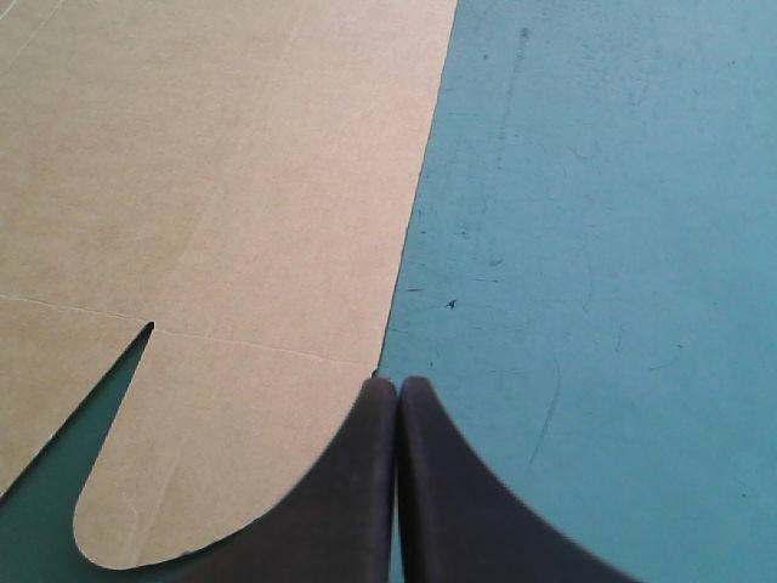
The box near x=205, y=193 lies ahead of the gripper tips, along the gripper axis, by 7.7 in.
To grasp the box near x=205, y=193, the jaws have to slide left.
